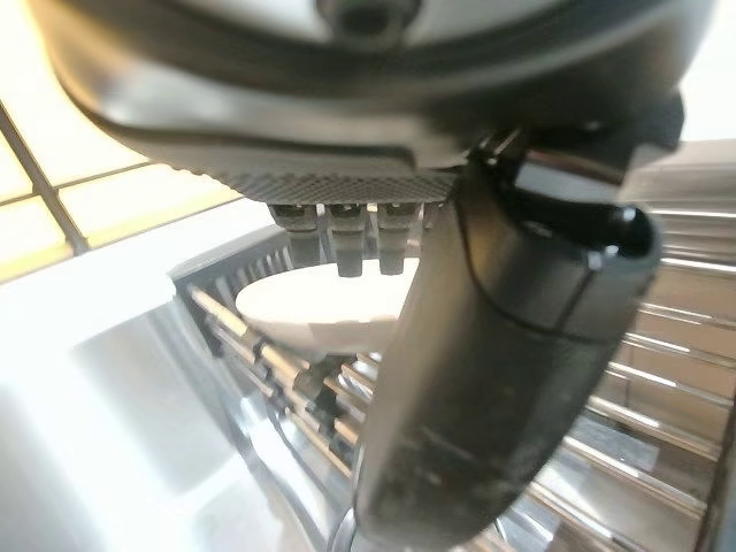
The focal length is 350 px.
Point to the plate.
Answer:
(324,308)

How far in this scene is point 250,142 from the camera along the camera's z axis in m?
0.058

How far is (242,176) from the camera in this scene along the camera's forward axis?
0.239 ft

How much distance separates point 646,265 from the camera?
0.156 feet

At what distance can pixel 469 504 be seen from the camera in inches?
2.74

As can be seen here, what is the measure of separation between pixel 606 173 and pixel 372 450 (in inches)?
2.67

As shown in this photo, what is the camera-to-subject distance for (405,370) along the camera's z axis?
0.065 metres

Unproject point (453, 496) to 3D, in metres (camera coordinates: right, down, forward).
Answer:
(0.014, 0.040, 0.069)

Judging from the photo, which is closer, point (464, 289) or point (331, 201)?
point (464, 289)

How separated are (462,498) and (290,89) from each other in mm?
77

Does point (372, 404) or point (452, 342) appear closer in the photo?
point (452, 342)

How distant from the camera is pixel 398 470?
2.78 inches

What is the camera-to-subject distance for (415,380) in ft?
0.205

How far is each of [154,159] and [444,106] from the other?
0.051 meters

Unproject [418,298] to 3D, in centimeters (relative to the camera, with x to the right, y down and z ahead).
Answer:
(0.6, 0.1, 6.2)

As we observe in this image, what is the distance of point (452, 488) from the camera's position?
6.8cm

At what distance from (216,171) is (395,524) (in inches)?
3.44
